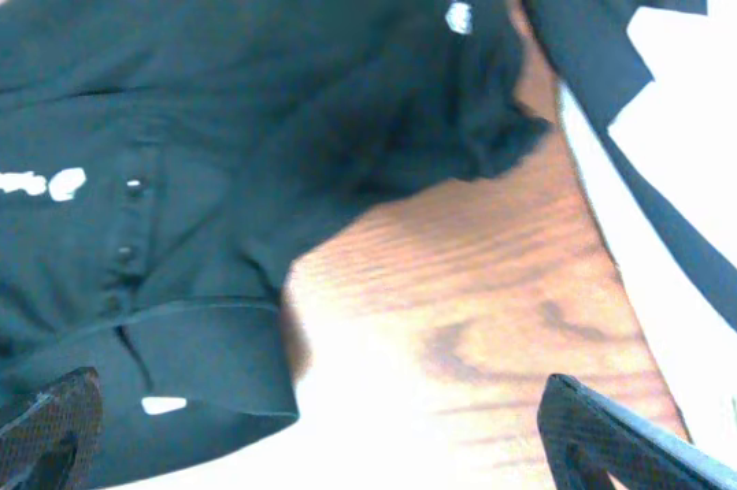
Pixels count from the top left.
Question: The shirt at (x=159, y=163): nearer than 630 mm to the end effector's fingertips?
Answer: yes

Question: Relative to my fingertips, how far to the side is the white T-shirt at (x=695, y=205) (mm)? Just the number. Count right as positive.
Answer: +214

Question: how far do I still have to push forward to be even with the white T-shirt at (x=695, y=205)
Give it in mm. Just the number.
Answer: 169

